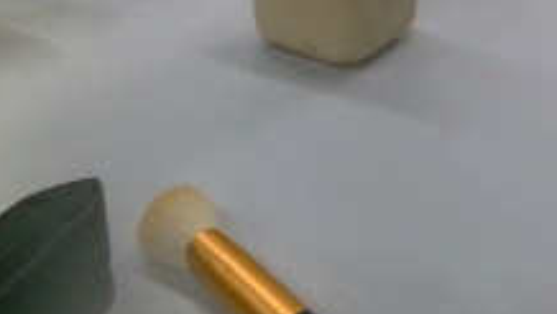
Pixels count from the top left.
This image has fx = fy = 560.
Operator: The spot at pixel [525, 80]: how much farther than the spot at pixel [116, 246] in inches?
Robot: About 2.7 inches
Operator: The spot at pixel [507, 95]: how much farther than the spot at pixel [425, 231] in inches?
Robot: About 2.7 inches
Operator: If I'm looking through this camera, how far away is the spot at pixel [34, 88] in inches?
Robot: About 12.8 inches
